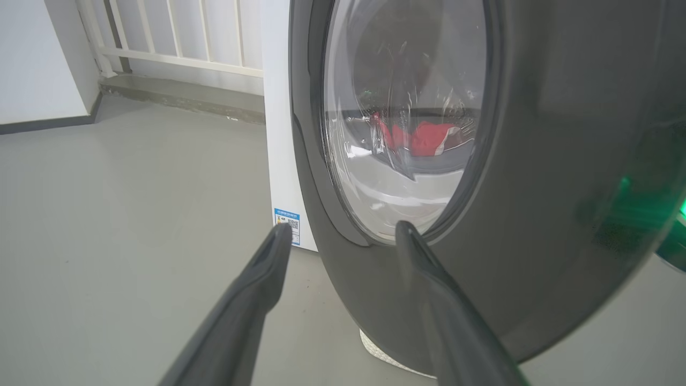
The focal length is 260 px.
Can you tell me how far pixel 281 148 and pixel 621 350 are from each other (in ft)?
3.054

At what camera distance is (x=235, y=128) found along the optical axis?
1.221 meters

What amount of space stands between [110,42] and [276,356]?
1.574 metres

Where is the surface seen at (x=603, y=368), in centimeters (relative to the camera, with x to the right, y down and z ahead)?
(58.7, 36.4, 55.6)

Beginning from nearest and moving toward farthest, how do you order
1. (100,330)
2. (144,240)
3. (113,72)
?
(100,330), (144,240), (113,72)

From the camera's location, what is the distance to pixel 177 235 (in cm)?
72.6

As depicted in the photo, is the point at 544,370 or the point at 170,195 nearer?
the point at 544,370

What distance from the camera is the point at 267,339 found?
1.754 ft

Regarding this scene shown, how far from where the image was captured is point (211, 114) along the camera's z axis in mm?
1268

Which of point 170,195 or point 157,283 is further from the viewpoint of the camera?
point 170,195

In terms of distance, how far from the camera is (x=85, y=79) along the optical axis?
1072mm

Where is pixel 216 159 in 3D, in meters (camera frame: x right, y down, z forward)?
(-0.501, -0.190, 1.015)

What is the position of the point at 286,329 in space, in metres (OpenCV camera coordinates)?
(-0.123, 0.261, 0.557)

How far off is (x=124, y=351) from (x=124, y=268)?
8.82 inches

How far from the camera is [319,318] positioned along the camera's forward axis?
58.5cm

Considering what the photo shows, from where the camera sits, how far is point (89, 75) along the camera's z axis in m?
1.105

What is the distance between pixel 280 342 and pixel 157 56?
1.353 meters

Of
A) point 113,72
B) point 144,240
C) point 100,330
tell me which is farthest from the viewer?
point 113,72

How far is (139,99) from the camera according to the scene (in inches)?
51.00

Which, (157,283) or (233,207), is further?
(233,207)

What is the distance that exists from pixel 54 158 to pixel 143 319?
2.946ft

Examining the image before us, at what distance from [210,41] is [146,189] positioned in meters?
0.717

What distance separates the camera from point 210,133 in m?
1.174
